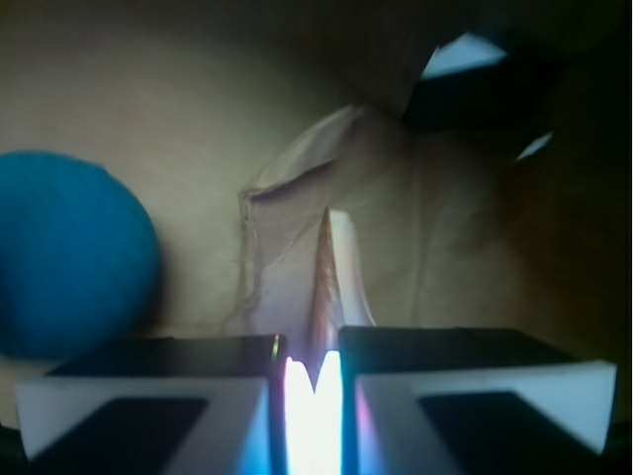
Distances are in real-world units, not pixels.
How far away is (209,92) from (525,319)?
10.9cm

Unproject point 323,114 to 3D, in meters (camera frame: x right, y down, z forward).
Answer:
(0.007, -0.038, 0.097)

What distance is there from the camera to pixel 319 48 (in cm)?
9.3

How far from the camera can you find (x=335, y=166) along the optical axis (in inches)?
3.51

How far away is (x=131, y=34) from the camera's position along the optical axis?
8.2 cm

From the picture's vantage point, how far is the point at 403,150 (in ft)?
0.325

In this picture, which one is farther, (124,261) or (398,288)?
(398,288)

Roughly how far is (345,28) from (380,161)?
0.128 feet

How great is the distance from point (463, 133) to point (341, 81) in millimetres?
39

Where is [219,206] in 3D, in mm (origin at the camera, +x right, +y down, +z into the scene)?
(-22, -10, 87)

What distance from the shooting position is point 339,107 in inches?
3.89

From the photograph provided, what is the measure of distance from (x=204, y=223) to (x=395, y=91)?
0.069m

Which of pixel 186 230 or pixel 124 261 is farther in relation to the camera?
pixel 186 230

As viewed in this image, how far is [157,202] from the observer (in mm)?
83

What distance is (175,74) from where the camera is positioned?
8.7cm

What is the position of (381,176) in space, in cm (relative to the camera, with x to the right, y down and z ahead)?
(2.4, -1.9, 9.6)

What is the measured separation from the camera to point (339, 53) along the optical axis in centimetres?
9.4

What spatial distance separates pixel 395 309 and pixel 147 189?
0.250 feet

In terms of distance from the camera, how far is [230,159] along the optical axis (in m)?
0.089

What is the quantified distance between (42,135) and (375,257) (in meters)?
0.094

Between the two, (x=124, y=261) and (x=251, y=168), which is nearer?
(x=124, y=261)
